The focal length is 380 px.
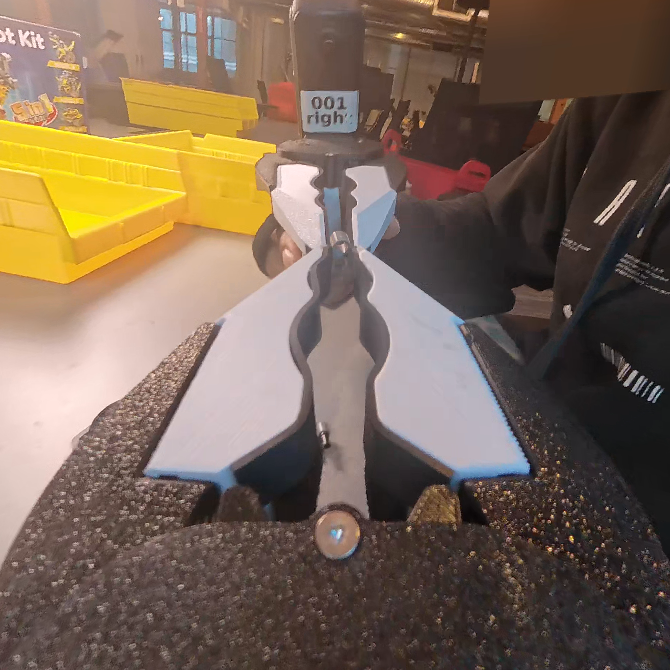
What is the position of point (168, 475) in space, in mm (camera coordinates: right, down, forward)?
(-27, 22, 68)

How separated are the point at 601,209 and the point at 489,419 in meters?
0.258

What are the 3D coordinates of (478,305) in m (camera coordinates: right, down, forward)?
(0.154, -0.034, 0.404)

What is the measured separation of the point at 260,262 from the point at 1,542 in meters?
0.175

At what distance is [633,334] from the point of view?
0.681 feet

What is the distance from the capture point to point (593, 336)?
23.5 centimetres

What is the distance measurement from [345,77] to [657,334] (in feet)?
0.765

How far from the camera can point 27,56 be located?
505 mm

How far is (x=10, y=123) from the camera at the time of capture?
1.583ft

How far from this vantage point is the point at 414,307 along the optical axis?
0.334 ft

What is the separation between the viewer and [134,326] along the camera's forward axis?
322mm

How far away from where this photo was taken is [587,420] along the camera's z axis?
8.99 inches

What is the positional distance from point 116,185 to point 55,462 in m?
0.410

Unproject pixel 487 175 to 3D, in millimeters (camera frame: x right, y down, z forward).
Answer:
(468, -493, 1109)

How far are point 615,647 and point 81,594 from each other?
0.062 m

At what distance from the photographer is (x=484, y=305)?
407 mm

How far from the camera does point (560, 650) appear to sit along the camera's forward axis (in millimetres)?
46

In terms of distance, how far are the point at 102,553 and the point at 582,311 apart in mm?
257
